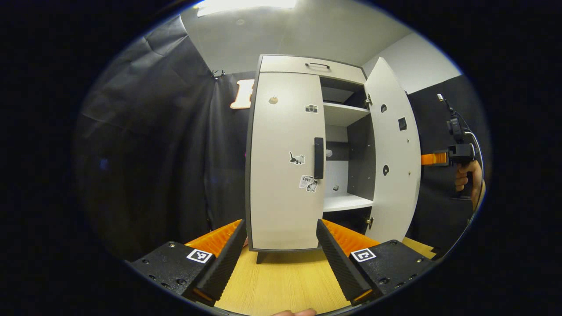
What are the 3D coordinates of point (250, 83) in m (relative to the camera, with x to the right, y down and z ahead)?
(-0.228, -0.680, 0.917)

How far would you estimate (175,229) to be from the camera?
49.9 cm

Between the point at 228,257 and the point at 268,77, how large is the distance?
62.3 cm

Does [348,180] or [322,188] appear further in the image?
[348,180]

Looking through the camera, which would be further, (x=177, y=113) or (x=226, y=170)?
(x=226, y=170)

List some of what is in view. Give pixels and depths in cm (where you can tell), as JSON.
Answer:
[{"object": "thin handle", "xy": [317, 66], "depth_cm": 49.7}, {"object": "black handle", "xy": [318, 158], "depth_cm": 43.1}, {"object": "wooden table", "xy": [281, 285]}, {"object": "shelves", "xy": [347, 202], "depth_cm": 54.1}, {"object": "pale shoe cabinet", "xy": [281, 175], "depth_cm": 45.1}]

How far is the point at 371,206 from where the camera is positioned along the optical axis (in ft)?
1.597

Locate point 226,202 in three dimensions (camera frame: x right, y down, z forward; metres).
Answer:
(-0.388, 0.346, 0.914)

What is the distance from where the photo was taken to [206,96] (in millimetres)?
830

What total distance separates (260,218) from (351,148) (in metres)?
0.634

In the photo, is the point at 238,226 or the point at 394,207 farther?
the point at 394,207

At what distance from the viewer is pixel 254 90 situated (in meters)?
0.470

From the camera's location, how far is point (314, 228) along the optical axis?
453 millimetres

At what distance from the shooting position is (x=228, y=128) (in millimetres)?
920

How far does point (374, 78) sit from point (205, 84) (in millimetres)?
1061

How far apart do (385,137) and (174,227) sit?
43.08 inches

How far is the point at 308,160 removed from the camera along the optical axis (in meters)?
0.456

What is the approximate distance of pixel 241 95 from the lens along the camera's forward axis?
36.07 inches
